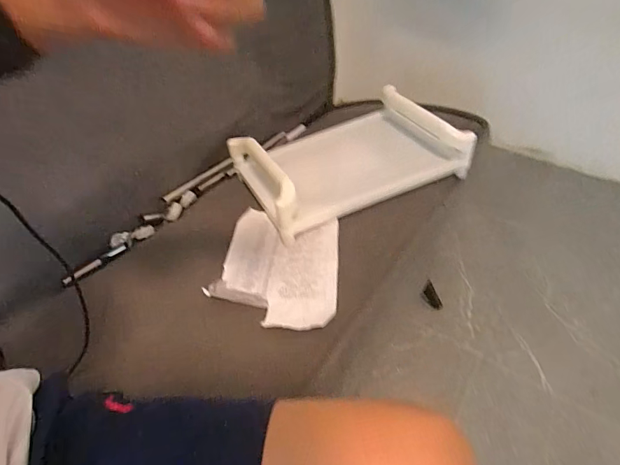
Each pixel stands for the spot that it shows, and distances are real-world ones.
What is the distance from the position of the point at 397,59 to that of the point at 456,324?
115.0cm

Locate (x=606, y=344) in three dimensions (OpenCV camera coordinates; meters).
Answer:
(0.712, 0.269, 0.930)

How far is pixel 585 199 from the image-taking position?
1285mm

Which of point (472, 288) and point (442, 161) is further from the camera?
point (472, 288)

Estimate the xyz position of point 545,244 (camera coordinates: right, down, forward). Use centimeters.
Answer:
(70.6, 3.5, 116.6)

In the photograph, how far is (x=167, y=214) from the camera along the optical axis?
2.777 feet

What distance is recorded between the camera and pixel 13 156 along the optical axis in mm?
538

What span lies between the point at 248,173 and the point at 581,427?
87.8 centimetres

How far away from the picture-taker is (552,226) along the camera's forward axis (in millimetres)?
1215

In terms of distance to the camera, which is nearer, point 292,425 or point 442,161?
point 292,425

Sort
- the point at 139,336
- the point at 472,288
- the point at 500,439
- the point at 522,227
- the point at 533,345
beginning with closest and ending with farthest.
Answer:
the point at 139,336, the point at 500,439, the point at 533,345, the point at 472,288, the point at 522,227

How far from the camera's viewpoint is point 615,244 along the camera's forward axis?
1161 mm

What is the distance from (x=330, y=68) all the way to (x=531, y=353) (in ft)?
2.868

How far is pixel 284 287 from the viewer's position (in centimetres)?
65.7

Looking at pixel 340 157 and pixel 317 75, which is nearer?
pixel 340 157

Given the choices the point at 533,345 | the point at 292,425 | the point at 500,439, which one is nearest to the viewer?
the point at 292,425

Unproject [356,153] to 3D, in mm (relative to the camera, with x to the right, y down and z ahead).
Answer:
(112, -193, 945)

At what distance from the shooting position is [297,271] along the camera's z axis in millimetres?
684

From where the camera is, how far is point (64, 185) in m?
0.655

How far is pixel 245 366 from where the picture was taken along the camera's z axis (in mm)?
588

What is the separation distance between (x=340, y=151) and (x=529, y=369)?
0.669m

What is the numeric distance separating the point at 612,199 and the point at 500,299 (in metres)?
0.621

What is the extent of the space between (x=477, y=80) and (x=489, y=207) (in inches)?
24.69
